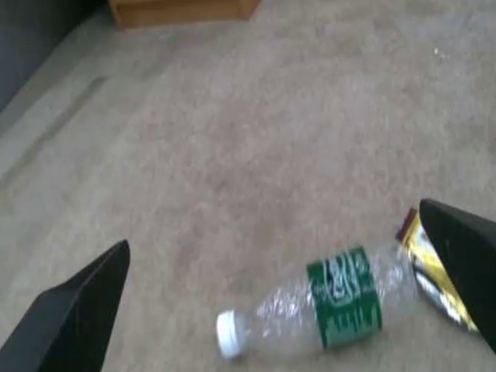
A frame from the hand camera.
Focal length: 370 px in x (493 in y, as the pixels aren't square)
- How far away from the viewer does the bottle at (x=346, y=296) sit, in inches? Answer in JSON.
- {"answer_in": 11.9}
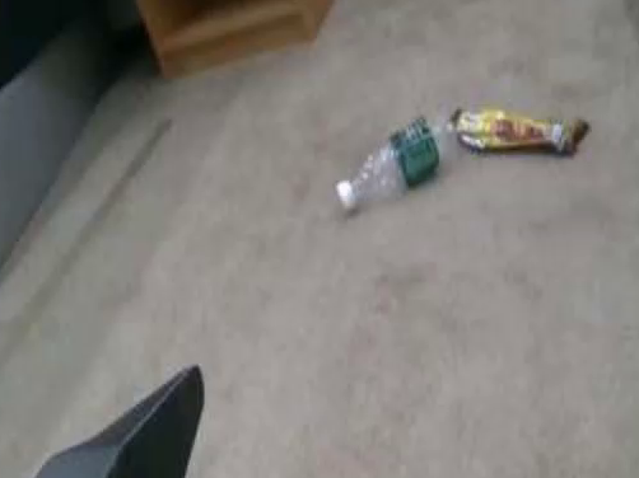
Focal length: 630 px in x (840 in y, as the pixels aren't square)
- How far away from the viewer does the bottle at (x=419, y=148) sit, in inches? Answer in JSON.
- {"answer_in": 33.9}
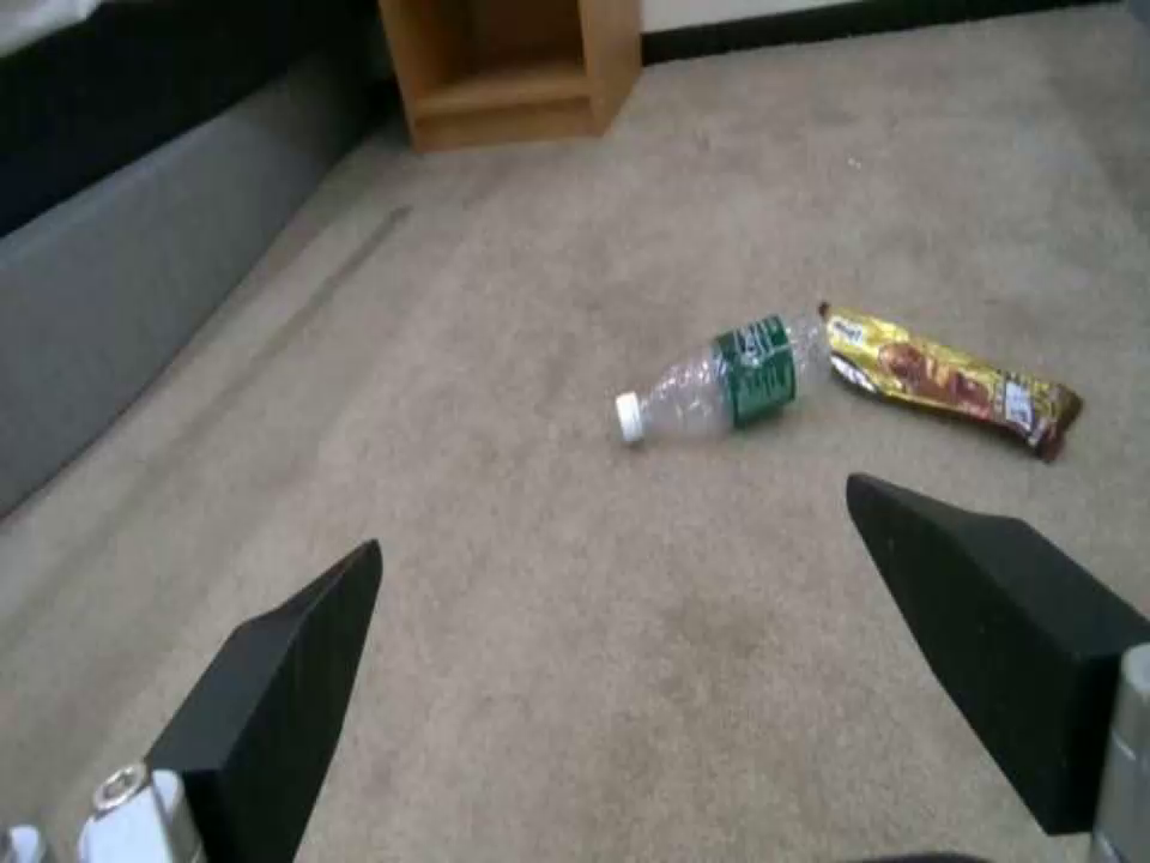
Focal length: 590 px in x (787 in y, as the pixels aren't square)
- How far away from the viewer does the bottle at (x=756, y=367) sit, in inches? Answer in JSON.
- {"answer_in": 18.3}
